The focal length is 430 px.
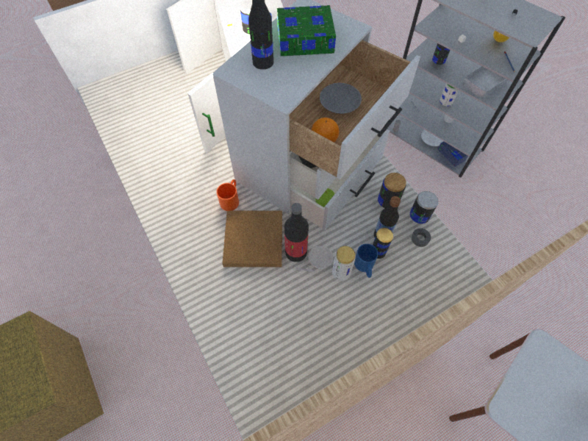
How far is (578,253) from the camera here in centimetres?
241.7

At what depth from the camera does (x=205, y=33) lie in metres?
1.850

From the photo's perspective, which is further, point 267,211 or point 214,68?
point 214,68

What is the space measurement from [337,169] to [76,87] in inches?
53.09

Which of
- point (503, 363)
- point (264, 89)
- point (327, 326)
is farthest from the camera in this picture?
point (503, 363)

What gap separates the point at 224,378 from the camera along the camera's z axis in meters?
1.272

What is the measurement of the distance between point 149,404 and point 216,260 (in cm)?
102.4

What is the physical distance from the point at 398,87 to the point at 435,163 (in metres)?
1.638

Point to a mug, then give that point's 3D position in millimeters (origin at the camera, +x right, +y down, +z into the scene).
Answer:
(228, 192), at (-243, -102, 1576)

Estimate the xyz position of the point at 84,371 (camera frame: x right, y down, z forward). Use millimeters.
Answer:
(-1000, 720, 2029)

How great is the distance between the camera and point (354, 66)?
139.6 centimetres

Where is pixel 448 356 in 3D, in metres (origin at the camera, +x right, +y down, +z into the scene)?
(0.777, 0.681, 2.138)

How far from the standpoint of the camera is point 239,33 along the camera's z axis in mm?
1569

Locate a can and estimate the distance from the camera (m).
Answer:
(383, 241), 1.350 m

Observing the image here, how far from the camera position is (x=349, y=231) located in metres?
1.515

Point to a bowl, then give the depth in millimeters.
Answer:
(340, 98), 1352 millimeters

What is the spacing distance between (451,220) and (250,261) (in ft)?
5.068

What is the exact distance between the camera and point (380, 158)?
1646 millimetres

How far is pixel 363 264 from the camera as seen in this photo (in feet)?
4.553

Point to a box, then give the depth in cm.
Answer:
(253,239), 146.9 cm

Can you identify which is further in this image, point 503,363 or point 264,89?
point 503,363
